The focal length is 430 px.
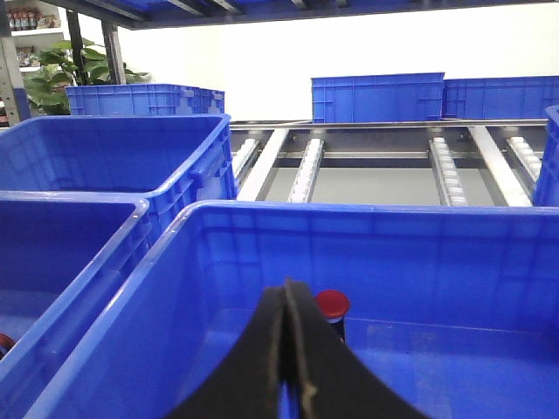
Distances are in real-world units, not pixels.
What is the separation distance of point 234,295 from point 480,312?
28.9 centimetres

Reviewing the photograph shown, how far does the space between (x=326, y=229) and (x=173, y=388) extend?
8.95 inches

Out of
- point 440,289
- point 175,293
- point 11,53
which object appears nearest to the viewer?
point 175,293

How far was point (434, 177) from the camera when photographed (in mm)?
925

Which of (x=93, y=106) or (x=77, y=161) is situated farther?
(x=93, y=106)

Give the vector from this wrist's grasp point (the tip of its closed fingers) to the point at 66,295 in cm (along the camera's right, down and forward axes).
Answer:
(-18.8, 5.1, 25.7)

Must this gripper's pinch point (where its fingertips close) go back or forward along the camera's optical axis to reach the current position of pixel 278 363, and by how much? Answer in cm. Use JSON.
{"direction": "back", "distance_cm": 3.8}

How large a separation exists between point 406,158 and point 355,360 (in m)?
1.015

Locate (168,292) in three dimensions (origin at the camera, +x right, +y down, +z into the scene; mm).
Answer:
(-114, 92, 425)

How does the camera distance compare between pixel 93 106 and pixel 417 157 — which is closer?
pixel 417 157

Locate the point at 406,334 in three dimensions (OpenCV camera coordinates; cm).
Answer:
(14.2, 15.5, 49.5)

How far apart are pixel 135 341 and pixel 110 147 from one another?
576 millimetres

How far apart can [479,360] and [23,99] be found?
5.566ft

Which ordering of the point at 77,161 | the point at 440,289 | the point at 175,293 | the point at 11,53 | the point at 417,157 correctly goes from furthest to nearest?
the point at 11,53
the point at 417,157
the point at 77,161
the point at 440,289
the point at 175,293

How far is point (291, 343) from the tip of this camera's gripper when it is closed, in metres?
0.025

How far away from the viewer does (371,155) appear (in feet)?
3.500

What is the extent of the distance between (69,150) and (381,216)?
2.294 ft

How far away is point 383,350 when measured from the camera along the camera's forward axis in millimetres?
480

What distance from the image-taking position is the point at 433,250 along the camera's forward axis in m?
0.453

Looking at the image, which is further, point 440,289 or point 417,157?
point 417,157

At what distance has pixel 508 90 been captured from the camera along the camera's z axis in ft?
4.882

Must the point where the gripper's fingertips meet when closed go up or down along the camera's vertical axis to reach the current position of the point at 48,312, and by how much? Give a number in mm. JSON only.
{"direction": "down", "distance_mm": 62}

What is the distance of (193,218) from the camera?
1.574ft

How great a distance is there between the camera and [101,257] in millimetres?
414

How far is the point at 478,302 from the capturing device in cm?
47.5

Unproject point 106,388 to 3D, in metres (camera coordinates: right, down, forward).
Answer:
(-0.135, 0.144, 0.330)

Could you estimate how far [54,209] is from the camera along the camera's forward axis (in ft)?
1.756
